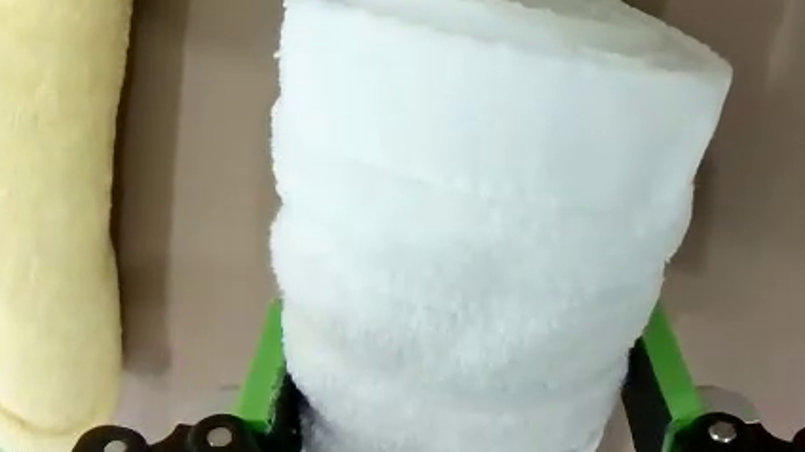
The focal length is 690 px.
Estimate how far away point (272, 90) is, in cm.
19.9
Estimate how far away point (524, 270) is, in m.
0.105
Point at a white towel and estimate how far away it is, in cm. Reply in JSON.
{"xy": [494, 131], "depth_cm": 9.7}
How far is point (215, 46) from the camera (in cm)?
20.4
